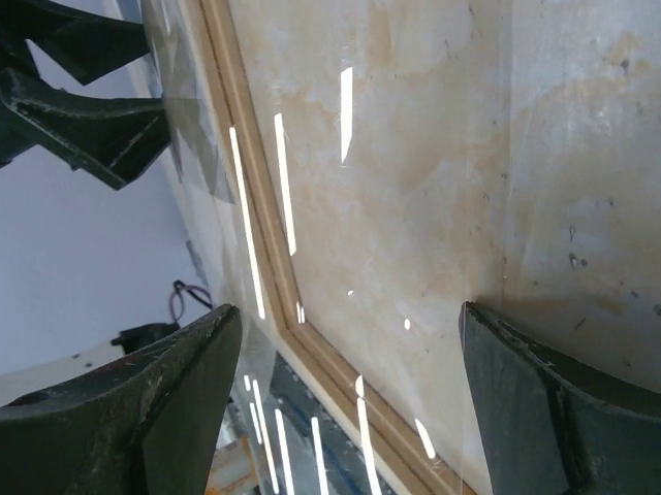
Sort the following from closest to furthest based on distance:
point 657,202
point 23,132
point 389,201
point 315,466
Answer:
point 657,202 < point 389,201 < point 23,132 < point 315,466

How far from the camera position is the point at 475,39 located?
4.15 inches

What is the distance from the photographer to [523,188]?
10.9 centimetres

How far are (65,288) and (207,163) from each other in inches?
20.79

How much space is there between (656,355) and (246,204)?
26.3 centimetres

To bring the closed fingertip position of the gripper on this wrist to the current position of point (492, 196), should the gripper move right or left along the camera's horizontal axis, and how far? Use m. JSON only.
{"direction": "right", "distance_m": 0.037}

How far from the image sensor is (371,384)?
0.849ft

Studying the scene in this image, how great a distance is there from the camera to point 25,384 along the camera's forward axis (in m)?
0.488

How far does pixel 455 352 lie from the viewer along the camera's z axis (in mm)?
165

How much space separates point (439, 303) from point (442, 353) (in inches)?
0.96

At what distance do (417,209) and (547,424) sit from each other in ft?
0.286

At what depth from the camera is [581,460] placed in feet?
0.223

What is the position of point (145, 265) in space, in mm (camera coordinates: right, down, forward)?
(-340, 33, 847)

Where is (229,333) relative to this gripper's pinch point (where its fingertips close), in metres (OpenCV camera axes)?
(-0.037, 0.004, -0.012)

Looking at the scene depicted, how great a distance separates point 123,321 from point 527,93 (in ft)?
2.910

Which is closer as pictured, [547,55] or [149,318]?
[547,55]

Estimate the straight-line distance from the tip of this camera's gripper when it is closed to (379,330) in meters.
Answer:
0.076

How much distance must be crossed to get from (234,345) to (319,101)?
0.347ft

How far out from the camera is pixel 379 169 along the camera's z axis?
166 millimetres

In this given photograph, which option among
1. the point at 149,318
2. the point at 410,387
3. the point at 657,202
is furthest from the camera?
the point at 149,318

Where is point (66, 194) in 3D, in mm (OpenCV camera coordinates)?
(-429, -87, 756)

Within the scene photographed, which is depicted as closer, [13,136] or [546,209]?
[546,209]

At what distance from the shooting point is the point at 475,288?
0.459ft

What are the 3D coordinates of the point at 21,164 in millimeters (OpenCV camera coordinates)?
(-474, -128, 717)

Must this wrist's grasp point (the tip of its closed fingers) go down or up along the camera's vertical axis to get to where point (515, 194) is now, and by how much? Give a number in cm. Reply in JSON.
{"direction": "up", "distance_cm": 3.5}

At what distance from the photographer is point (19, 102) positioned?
24.7 centimetres

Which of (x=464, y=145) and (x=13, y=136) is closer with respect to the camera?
(x=464, y=145)
